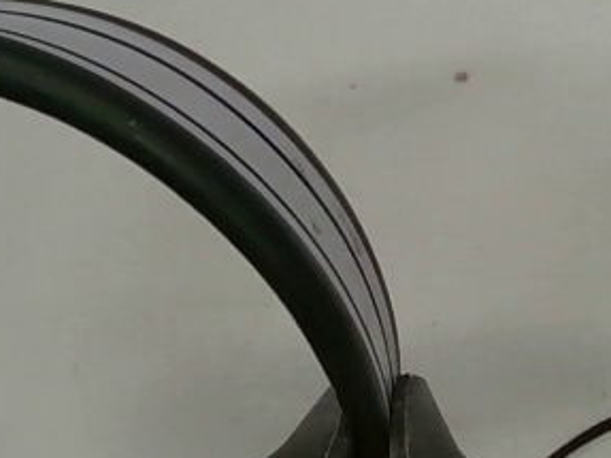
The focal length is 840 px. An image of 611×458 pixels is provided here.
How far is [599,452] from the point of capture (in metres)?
0.309

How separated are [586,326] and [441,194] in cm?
8.9

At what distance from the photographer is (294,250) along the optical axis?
0.107m

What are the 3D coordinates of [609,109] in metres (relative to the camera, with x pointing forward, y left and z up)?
(0.342, -0.128, 0.050)

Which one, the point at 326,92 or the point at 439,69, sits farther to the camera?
the point at 326,92

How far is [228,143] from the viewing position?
0.364 ft

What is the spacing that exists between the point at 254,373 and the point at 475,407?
0.369 ft

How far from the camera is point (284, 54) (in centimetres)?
43.6

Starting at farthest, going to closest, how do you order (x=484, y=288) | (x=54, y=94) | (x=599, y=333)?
1. (x=484, y=288)
2. (x=599, y=333)
3. (x=54, y=94)

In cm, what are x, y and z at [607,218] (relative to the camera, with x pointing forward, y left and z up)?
(33.1, -12.4, 0.5)

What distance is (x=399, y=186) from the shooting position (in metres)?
0.384

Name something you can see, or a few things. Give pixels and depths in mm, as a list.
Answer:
- headband [160, 103]: 107 mm

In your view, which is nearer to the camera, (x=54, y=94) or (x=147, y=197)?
(x=54, y=94)

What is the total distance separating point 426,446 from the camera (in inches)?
4.11

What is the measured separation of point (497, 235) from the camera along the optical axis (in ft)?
1.162

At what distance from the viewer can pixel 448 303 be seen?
1.173 ft

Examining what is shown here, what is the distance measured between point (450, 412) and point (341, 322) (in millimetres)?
249

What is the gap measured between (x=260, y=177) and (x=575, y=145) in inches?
10.45
